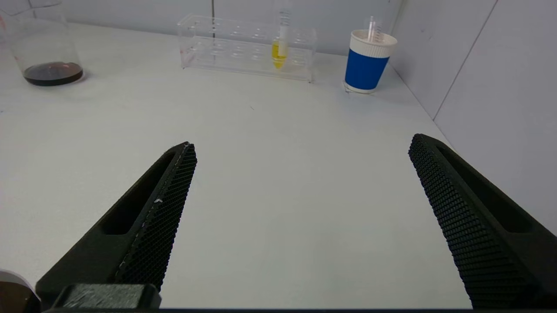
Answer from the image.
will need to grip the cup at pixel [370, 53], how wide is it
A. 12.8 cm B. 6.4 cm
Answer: B
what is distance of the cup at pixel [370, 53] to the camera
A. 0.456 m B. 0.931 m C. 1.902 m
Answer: A
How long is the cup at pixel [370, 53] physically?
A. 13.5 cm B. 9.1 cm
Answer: B
